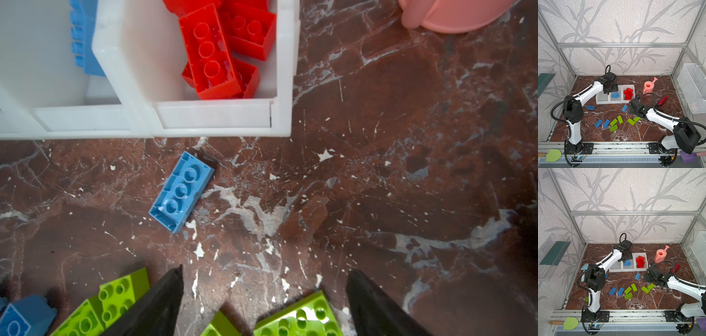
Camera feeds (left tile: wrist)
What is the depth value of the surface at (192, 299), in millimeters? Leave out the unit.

171

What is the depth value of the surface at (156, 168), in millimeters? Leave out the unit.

192

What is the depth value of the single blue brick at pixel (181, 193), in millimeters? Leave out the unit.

179

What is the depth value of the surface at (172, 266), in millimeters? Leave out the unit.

177

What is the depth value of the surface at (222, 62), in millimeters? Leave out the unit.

151

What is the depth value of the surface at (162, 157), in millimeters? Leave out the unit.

193

